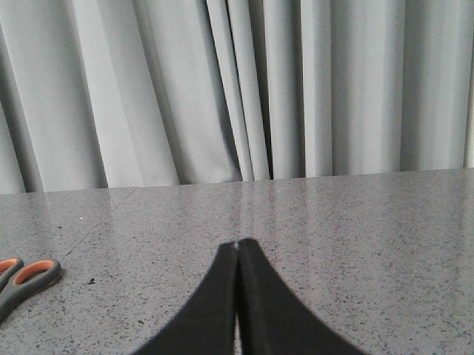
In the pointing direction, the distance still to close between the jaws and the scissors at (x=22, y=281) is 20 cm.
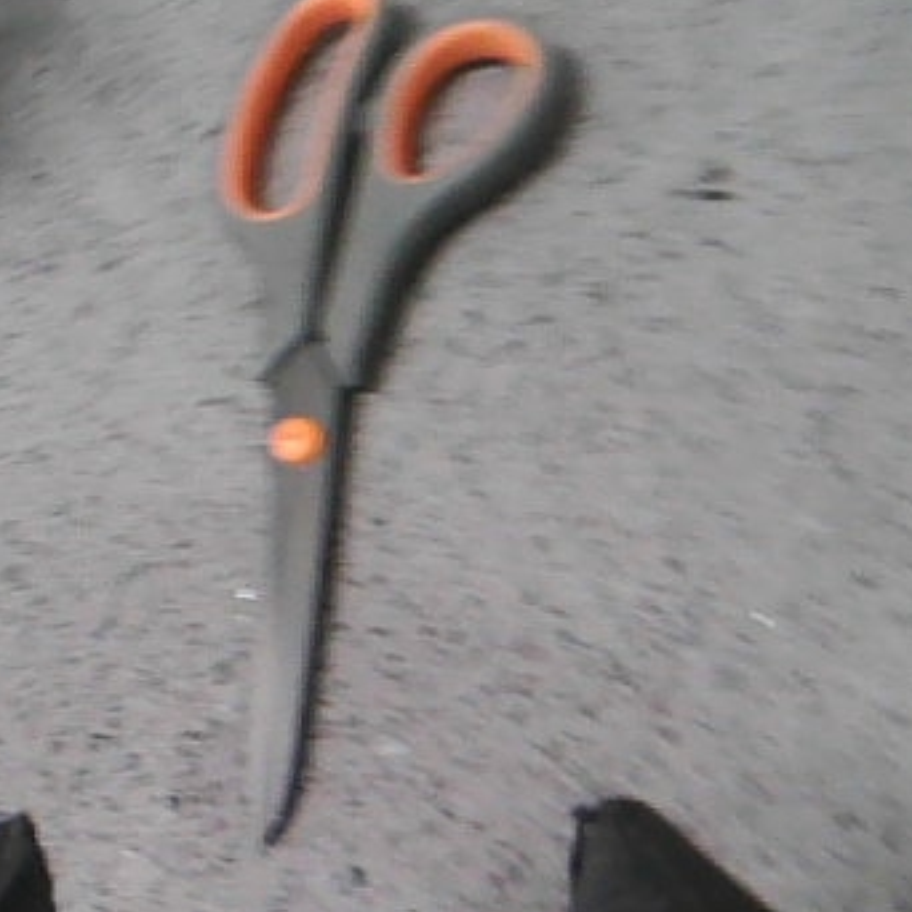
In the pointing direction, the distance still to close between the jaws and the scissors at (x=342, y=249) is 19 cm.
